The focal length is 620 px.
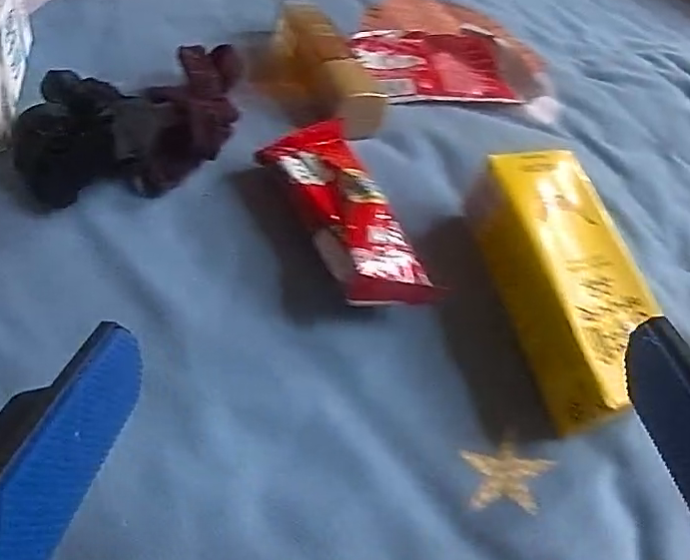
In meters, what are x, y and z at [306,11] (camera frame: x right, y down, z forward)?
(-0.026, -0.168, 0.362)

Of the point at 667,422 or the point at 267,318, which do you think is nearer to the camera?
the point at 667,422

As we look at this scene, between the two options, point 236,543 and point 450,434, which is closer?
point 236,543

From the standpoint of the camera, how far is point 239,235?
10.35 inches

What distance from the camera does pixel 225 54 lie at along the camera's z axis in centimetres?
31.3

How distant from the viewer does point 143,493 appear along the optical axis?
0.191m

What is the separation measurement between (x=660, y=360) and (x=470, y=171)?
227 mm

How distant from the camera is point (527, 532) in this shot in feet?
0.686

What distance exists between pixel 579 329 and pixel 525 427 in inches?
1.82

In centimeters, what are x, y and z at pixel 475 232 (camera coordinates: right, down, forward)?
(5.9, -2.1, 27.3)

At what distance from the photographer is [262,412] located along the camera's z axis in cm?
21.8

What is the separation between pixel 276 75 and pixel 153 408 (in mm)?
220

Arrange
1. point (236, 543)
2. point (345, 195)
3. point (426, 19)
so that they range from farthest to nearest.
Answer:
point (426, 19) > point (345, 195) > point (236, 543)

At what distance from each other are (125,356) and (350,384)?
0.129 meters

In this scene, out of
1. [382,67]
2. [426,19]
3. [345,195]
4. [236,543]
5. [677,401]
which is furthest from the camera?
[426,19]

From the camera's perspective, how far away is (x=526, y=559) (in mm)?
203

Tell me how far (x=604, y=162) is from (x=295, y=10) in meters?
0.217

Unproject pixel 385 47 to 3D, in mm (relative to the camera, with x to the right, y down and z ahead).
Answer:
(26, -150, 378)

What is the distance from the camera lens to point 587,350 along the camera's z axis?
0.216 m

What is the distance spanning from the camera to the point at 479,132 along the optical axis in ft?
1.105

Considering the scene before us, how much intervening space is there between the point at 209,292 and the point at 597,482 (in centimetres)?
17.3

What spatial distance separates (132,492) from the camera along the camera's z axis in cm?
19.1
